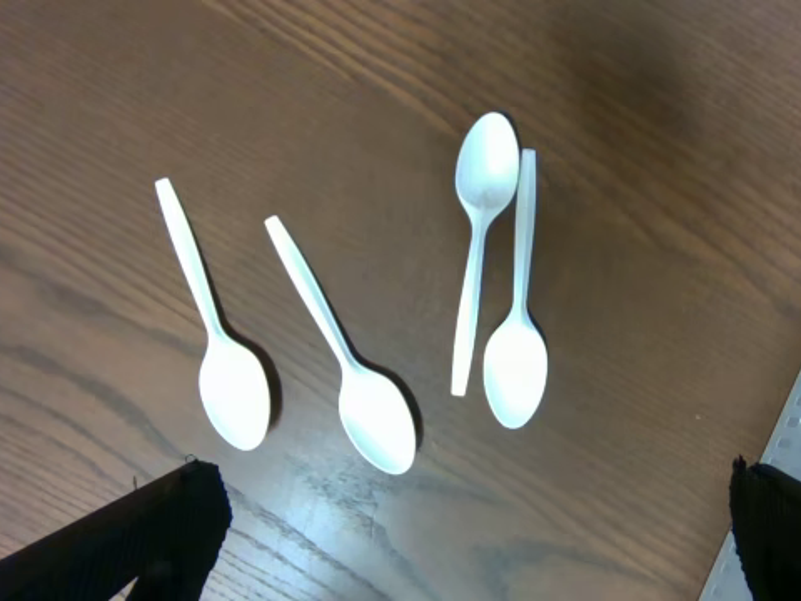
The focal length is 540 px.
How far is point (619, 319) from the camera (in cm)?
33.4
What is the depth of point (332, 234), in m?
0.33
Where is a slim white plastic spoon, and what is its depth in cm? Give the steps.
Location: (514, 353)
Opposite edges: (515, 204), (515, 428)
Size in pixels = 428 - 204 = 224 px
Actual size ~ 13.4 cm
Distance = focal length * actual size / size in pixels = 540 * 13.4 / 224 = 32.3 cm
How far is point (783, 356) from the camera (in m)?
0.34
